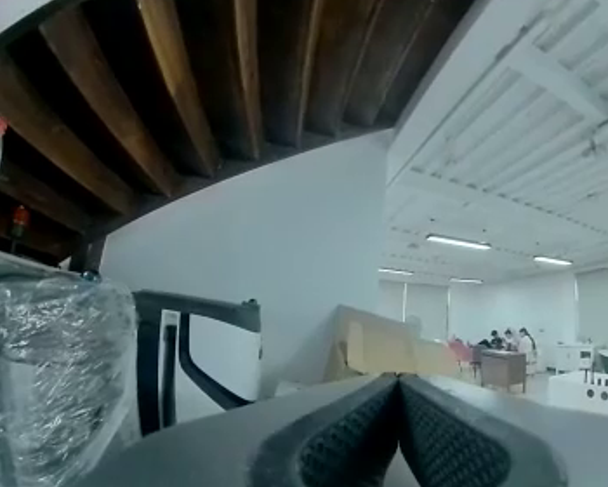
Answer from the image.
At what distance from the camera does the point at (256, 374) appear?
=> approx. 111.4 centimeters
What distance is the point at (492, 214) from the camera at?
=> approx. 279.8 centimeters
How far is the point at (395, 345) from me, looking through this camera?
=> approx. 102.2 centimeters
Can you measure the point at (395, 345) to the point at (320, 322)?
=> approx. 60.7 centimeters
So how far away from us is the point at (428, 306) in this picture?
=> approx. 535.9 centimeters
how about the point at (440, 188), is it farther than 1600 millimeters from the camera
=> yes
